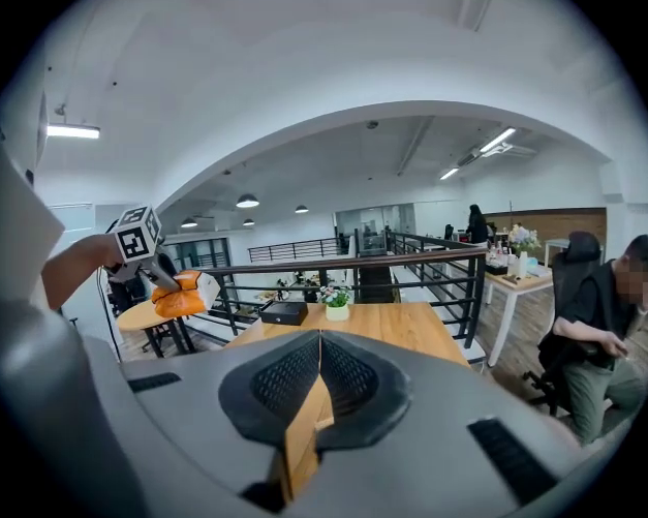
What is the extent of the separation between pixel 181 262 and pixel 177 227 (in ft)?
5.777

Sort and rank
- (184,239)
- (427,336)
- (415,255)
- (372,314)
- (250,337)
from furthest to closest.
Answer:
(184,239)
(415,255)
(372,314)
(250,337)
(427,336)

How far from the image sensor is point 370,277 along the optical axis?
5.510m

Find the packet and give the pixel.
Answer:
(179, 294)

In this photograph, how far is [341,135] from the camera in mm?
3167

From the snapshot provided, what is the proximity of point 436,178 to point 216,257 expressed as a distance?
33.193 ft

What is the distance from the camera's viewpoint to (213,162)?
132.2 centimetres

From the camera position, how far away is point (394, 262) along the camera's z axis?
1.083 meters

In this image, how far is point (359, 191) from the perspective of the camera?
5.876 metres

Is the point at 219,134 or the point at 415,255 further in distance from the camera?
the point at 219,134

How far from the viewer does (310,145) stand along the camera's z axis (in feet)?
11.229

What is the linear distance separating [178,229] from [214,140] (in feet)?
16.690

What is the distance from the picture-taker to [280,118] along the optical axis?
1.053 metres

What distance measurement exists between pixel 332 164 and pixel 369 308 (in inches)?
198.83

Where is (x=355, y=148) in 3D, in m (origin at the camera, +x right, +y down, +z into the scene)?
(0.869, -3.056, 3.740)

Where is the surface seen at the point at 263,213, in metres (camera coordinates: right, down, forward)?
(-2.890, -2.155, 6.954)

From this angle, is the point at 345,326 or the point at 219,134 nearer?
the point at 345,326

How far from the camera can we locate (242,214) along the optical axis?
6601 mm
